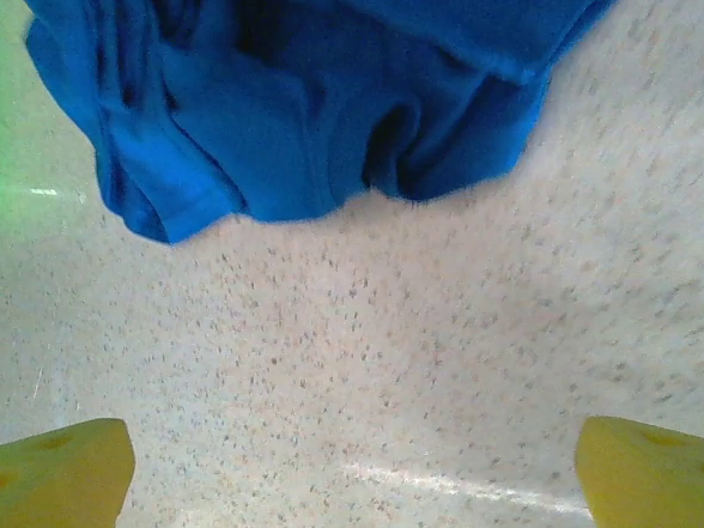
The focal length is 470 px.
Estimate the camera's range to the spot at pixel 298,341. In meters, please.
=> Looking through the camera, the spot at pixel 298,341 is about 0.273 m away.
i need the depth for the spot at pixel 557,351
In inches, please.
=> From the viewpoint of this photo, the spot at pixel 557,351 is 8.0 in away.
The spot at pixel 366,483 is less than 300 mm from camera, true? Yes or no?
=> yes
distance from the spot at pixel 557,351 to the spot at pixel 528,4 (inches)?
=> The vector from the spot at pixel 557,351 to the spot at pixel 528,4 has a length of 5.6 in.
